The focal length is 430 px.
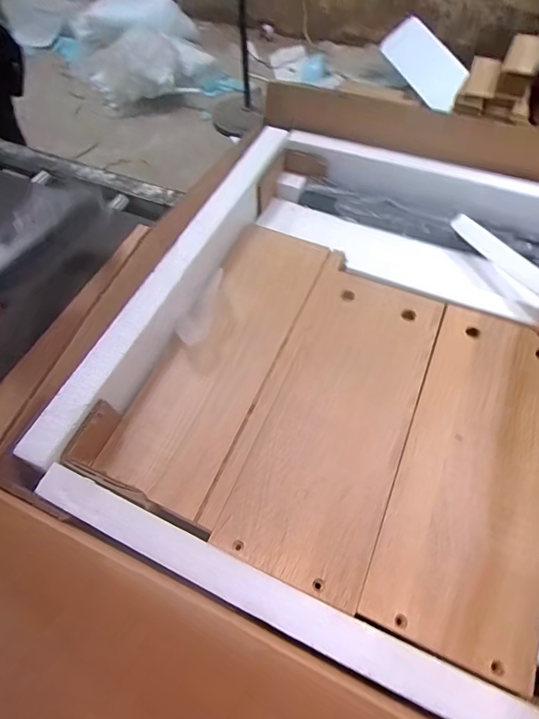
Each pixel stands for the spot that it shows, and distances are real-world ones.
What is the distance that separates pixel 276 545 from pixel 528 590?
0.181m

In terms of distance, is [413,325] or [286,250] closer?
[413,325]

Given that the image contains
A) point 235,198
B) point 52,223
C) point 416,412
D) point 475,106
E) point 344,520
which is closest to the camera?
point 344,520

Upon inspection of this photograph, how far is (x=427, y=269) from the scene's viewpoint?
1.553ft

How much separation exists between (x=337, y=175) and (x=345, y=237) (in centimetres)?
9.3

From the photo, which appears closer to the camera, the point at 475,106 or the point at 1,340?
the point at 1,340

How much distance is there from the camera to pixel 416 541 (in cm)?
33.0

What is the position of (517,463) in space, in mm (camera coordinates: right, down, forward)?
(202, 85, 359)

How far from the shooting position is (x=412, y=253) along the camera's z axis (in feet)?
1.593

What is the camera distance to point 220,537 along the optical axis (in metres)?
0.332

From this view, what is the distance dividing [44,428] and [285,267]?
0.290 m

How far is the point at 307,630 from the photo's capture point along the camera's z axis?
0.848 ft

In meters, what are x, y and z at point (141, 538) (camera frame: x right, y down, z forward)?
(-0.082, 0.115, 0.277)

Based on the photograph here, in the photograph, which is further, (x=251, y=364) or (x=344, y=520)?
(x=251, y=364)

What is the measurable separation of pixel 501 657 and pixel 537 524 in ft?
0.321

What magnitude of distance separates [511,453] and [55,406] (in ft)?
1.212

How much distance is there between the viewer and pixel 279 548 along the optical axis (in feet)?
1.075

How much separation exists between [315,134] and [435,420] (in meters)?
0.387

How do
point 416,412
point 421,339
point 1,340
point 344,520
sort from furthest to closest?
point 1,340
point 421,339
point 416,412
point 344,520

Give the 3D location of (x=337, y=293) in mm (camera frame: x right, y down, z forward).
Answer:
(71, -69, 458)

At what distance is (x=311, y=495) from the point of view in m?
0.349

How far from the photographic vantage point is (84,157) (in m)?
2.154

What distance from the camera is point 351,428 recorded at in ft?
1.243
